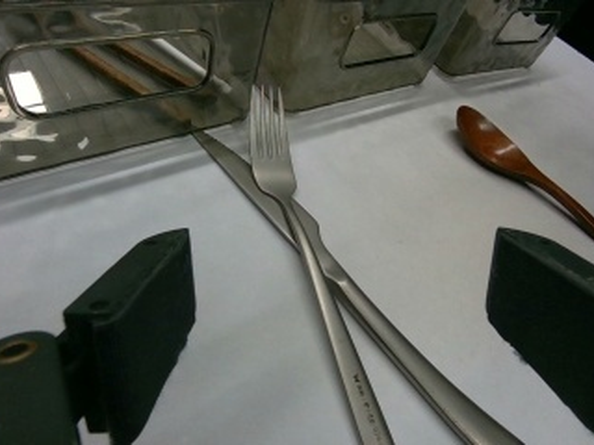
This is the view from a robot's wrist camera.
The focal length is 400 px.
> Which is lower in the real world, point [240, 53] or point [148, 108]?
point [148, 108]
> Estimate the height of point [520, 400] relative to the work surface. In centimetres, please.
0.0 centimeters
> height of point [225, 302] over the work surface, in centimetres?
0.0 centimeters
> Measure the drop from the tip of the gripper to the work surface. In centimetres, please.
7.1 centimeters
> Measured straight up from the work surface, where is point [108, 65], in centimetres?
5.1 centimeters
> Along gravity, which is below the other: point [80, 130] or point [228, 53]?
point [80, 130]
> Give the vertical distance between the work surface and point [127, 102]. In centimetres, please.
3.2 centimeters
